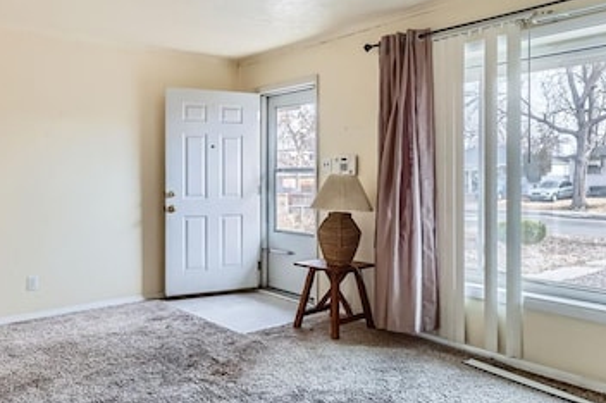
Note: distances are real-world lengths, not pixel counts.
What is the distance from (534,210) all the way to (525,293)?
1.63ft

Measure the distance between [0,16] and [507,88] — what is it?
144 inches

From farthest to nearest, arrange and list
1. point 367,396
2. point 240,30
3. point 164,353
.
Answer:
point 240,30
point 164,353
point 367,396

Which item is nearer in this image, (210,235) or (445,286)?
(445,286)

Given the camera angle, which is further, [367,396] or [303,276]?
[303,276]

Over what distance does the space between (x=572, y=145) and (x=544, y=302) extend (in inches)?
35.9

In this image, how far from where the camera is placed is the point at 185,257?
5335mm

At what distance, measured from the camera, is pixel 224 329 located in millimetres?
4278

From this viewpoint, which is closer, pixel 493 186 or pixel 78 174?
pixel 493 186

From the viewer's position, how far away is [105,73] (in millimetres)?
5077

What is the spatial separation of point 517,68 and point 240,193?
3.05 m

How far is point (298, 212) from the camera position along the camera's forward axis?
17.9 feet

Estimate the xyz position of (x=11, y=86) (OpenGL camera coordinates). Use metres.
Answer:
(-2.27, 0.89, -4.60)

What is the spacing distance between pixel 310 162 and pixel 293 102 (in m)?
0.63

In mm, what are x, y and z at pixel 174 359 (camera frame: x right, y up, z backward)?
(-793, -984, -3607)

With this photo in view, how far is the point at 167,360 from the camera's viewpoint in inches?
141

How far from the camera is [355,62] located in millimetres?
4502

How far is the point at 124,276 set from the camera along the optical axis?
5.21m

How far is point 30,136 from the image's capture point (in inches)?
185

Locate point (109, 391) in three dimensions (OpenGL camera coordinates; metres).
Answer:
(-1.02, -1.01, -3.09)

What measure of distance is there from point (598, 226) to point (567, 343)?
682 mm

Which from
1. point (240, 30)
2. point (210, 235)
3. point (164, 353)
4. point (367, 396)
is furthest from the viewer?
point (210, 235)

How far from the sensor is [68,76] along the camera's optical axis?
4.87m
